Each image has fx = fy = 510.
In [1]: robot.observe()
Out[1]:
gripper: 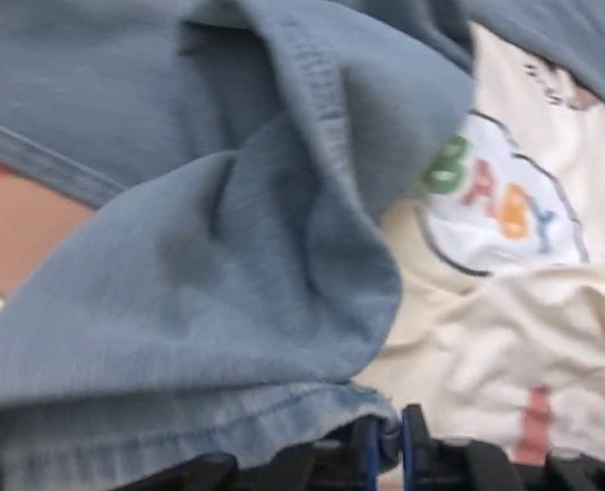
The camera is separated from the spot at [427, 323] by 27.2 centimetres.
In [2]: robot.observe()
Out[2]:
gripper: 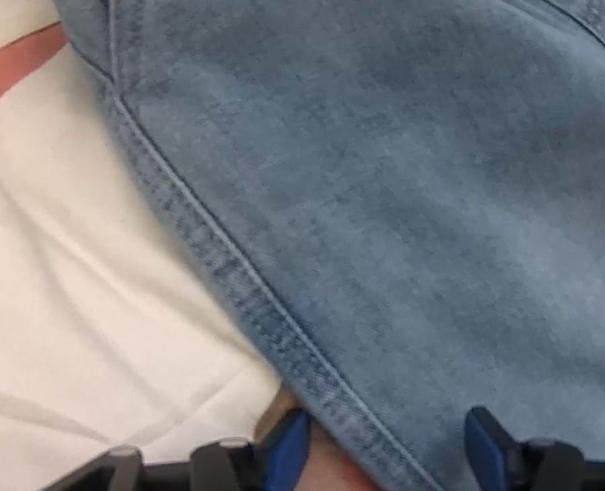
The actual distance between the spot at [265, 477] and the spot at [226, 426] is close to 5.2 centimetres.
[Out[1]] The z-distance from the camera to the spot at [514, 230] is 31.8 centimetres.
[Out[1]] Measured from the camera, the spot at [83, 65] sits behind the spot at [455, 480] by 13.4 centimetres.
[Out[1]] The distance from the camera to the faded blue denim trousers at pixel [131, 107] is 23.1 centimetres.
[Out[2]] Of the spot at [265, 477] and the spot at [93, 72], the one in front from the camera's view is the spot at [265, 477].
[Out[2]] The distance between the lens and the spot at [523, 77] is 15.8 centimetres.
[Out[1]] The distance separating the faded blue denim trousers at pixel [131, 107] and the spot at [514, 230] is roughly 24.8 centimetres.
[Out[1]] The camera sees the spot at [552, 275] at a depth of 31.5 centimetres.
